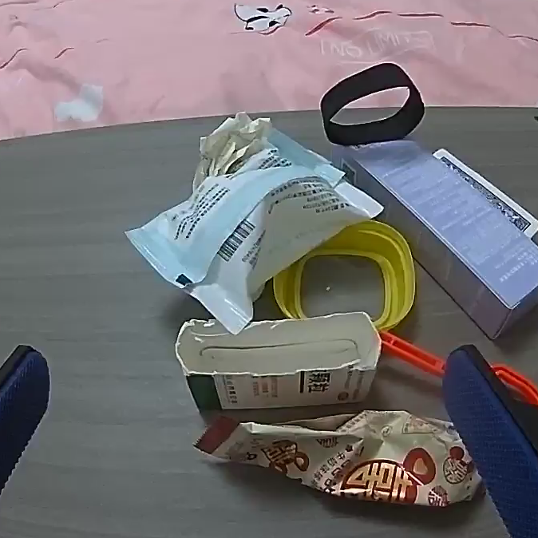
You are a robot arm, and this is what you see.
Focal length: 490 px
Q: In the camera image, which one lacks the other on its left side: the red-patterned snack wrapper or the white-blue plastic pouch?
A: the white-blue plastic pouch
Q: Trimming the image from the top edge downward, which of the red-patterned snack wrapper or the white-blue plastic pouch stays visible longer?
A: the red-patterned snack wrapper
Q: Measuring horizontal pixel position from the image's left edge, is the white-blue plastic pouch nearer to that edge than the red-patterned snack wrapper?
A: yes
